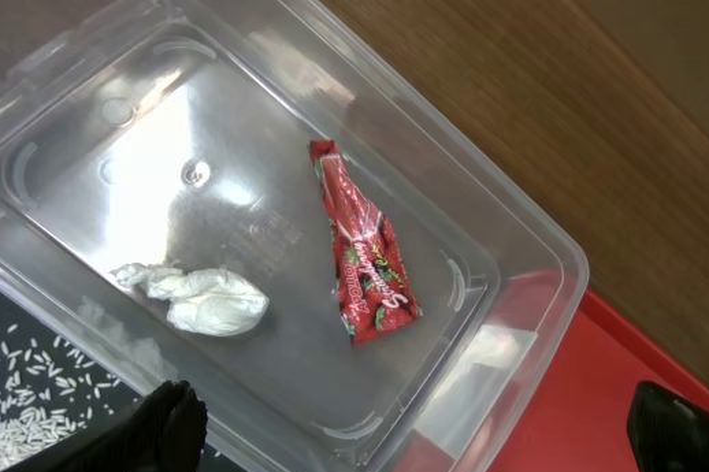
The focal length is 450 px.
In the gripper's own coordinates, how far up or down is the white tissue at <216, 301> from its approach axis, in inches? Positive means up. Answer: -2.5
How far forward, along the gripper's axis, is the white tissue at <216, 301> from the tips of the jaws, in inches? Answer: 5.4
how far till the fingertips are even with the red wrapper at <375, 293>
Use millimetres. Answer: 182
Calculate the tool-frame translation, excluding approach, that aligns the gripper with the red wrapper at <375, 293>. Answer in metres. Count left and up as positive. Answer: [0.028, -0.085]
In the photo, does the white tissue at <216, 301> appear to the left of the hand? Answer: Yes
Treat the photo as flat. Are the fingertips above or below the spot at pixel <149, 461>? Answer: Above
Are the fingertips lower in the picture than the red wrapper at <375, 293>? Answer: Yes
